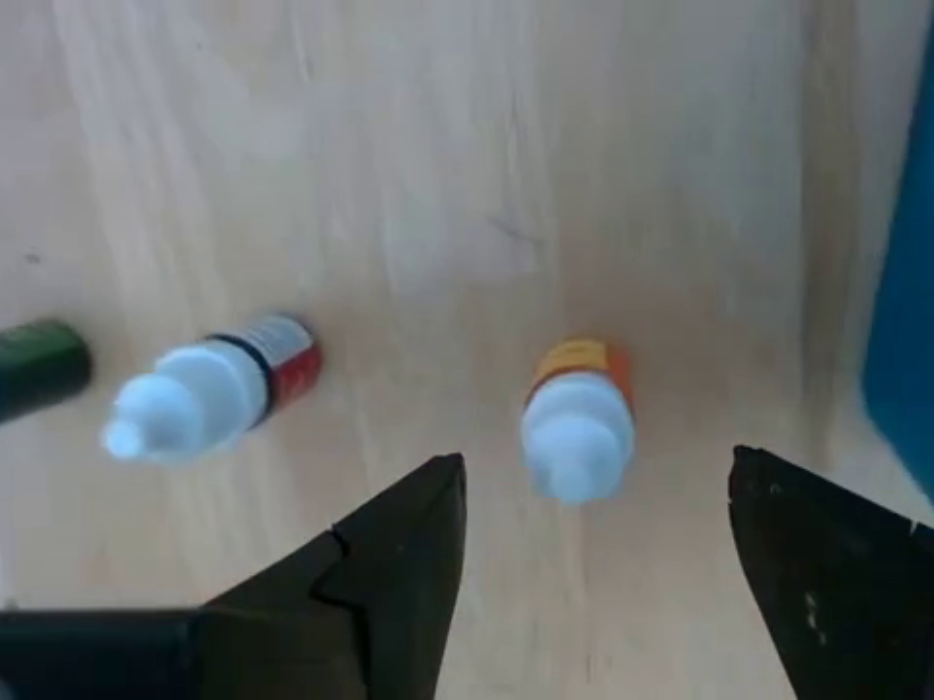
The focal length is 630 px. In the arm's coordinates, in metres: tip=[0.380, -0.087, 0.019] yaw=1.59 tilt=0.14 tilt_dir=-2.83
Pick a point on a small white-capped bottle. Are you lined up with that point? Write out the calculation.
Small white-capped bottle: pixel (224, 380)
Going straight down, the gripper lands at: (592, 466)
Gap right in the image ≈ -0.060 m
Gap up in the image ≈ 0.017 m
Image right, in the arm's axes = (cos(yaw), sin(yaw)) = (cos(1.59), sin(1.59)) = (-0.019, 1.000)
Image up, in the arm's axes = (-sin(yaw), cos(yaw)) = (-1.000, -0.019)
Move = gap right × image right + gap up × image up = -0.060 × (-0.019, 1.000) + 0.017 × (-1.000, -0.019) = (-0.016, -0.060) m
Goal = tip + move = (0.380, -0.087) + (-0.016, -0.060) = (0.364, -0.147) m
Distance to move = √((-0.016)² + (-0.060)²) = 0.062 m
Lined up (within 0.02 m)? 0.062 ≥ 0.02, so no
